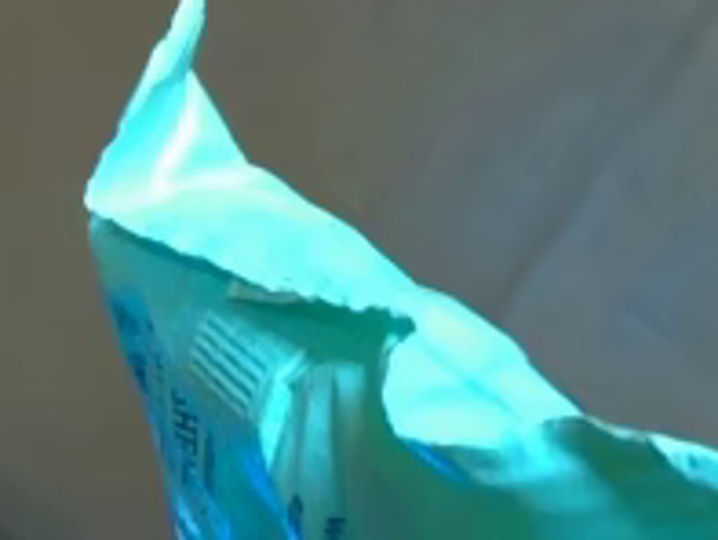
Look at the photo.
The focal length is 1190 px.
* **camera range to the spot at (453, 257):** 22cm
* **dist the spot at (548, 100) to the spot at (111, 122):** 9cm
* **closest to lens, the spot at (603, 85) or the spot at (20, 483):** the spot at (603, 85)
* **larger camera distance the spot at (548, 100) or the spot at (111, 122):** the spot at (111, 122)
